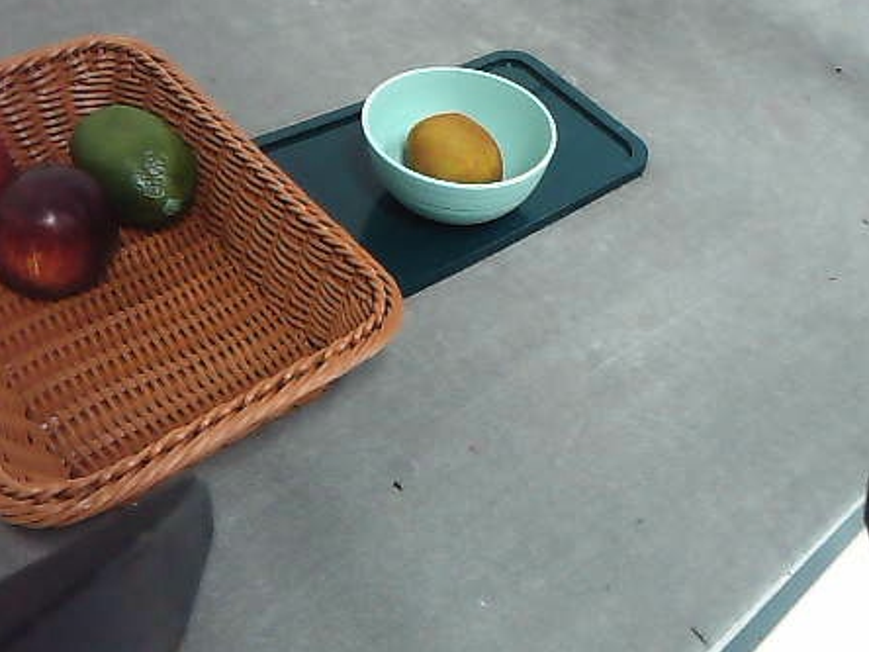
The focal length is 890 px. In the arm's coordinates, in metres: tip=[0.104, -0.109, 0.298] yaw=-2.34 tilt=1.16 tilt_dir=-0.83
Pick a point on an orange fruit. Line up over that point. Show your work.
Orange fruit: pixel (455, 145)
Going straight down, the gripper lands: below the image
Offset right in the image ~ -0.028 m
Offset up in the image ~ 0.382 m
Image right, in the arm's axes = (cos(yaw), sin(yaw)) = (cos(-2.34), sin(-2.34)) = (-0.696, -0.718)
Image up, in the arm's axes = (-sin(yaw), cos(yaw)) = (0.718, -0.696)
Move = offset right * image right + offset up * image up = -0.028 * (-0.696, -0.718) + 0.382 * (0.718, -0.696) = (0.294, -0.246) m
Goal = tip + move = (0.104, -0.109) + (0.294, -0.246) = (0.398, -0.355) m
Distance to move = sqrt(0.294**2 + (-0.246)**2) = 0.383 m
Lined up already (within 0.02 m)? 0.383 >= 0.02, so no
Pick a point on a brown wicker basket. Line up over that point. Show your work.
Brown wicker basket: pixel (120, 304)
Going straight down, the gripper lands: below the image
Offset right in the image ~ -0.193 m
Offset up in the image ~ 0.263 m
Image right, in the arm's axes = (cos(yaw), sin(yaw)) = (cos(-2.34), sin(-2.34)) = (-0.696, -0.718)
Image up, in the arm's axes = (-sin(yaw), cos(yaw)) = (0.718, -0.696)
Move = offset right * image right + offset up * image up = -0.193 * (-0.696, -0.718) + 0.263 * (0.718, -0.696) = (0.323, -0.044) m
Goal = tip + move = (0.104, -0.109) + (0.323, -0.044) = (0.427, -0.153) m
Distance to move = sqrt(0.323**2 + (-0.044)**2) = 0.326 m
Lined up already (within 0.02 m)? 0.326 >= 0.02, so no
